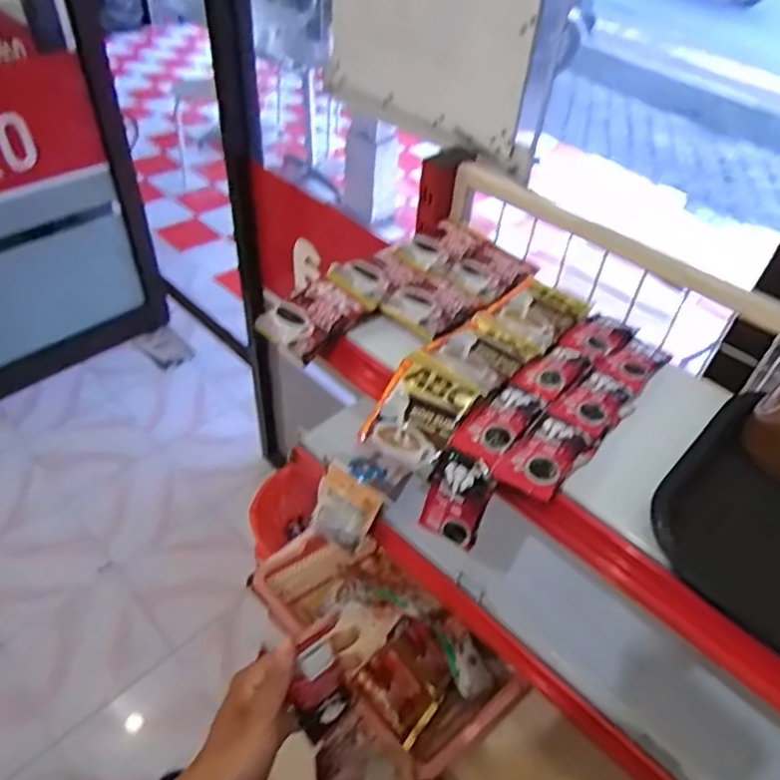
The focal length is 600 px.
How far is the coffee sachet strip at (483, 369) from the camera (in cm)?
63.1
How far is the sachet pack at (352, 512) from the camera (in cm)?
79.6
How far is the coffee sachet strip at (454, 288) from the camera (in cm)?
70.0
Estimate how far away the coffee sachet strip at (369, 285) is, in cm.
70.9
